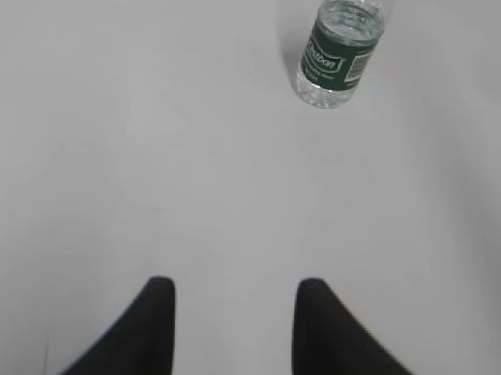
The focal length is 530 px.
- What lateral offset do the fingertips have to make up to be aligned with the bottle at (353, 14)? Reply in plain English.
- 94 millimetres right to line up with the bottle at (353, 14).
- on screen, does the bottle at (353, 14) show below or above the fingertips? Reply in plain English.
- In the photo, the bottle at (353, 14) is above the fingertips.
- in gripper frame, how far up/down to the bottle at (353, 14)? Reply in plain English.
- The TCP, moving up or down in the gripper's frame to center on the bottle at (353, 14), needs to go 32 millimetres up.
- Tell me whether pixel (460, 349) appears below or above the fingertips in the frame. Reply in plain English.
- Pixel (460, 349) appears below the fingertips in the frame.
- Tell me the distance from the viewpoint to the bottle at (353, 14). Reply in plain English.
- It's about 422 millimetres away.
